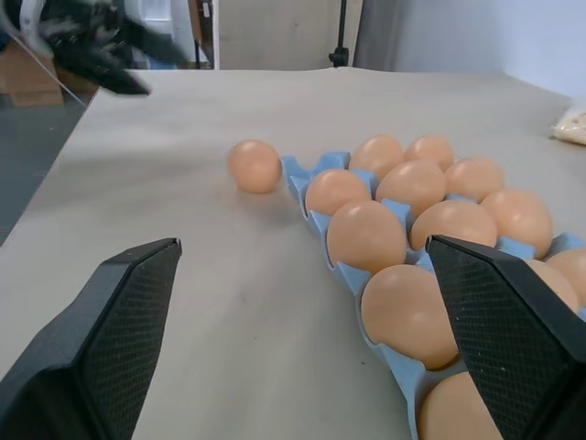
Measured from the camera, the spot at [411, 349] is 5.7 inches away.
The loose egg near [255, 165] sits 11.1 inches from the camera.
The distance from the camera to the spot at [569, 235] comes out to 8.7 inches.
In camera coordinates, the spot at [424, 184] has a depth of 9.3 inches.
The distance from the camera to the spot at [496, 223] is 8.2 inches.
From the viewpoint of this photo, the spot at [404, 192] is 9.4 inches away.
